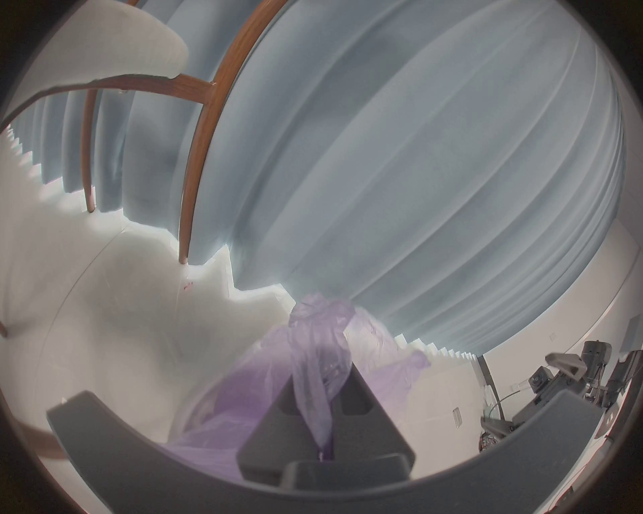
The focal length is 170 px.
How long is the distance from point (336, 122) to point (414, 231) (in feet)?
0.705

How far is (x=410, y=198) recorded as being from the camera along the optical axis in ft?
0.911

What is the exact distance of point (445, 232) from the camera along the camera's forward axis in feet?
1.159

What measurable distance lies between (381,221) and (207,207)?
1.072 feet

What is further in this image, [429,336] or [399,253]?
[429,336]

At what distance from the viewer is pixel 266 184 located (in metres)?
0.322

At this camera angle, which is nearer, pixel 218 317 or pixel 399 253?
pixel 399 253

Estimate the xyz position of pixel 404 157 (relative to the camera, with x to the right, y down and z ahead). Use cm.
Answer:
(15.0, -18.2, 26.8)

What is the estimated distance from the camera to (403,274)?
42.6 cm

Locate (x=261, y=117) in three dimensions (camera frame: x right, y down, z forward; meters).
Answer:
(-0.090, -0.209, 0.205)

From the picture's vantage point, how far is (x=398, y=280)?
0.435 meters

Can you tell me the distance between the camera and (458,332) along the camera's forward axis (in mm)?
790

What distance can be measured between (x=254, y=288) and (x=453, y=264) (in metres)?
0.510

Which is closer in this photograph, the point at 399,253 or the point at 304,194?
the point at 304,194

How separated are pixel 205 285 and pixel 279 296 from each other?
0.701 feet

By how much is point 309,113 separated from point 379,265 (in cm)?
30.9

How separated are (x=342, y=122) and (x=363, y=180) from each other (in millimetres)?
128

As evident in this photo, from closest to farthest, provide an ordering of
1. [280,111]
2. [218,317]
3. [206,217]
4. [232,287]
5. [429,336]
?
1. [280,111]
2. [206,217]
3. [218,317]
4. [232,287]
5. [429,336]

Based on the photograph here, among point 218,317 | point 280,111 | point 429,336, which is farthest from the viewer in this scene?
point 429,336

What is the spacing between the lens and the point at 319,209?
310 mm

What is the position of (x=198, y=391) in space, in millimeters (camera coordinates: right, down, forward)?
(-237, 258, 235)

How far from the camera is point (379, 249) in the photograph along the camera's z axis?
324mm

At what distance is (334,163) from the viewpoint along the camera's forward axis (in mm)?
229
